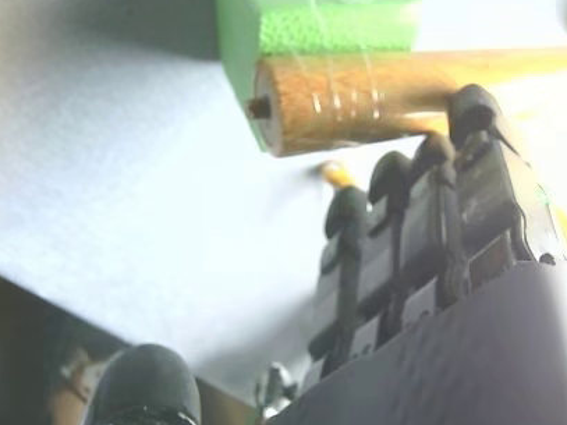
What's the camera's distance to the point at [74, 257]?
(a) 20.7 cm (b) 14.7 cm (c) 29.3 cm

(c)

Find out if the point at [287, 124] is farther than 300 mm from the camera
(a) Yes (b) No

(b)

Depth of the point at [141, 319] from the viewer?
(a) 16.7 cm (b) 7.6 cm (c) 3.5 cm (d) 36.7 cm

(d)

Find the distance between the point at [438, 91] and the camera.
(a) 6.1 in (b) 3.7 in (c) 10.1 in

(a)

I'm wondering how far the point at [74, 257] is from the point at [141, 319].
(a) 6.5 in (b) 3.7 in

(b)

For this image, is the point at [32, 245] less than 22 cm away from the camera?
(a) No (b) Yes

(a)

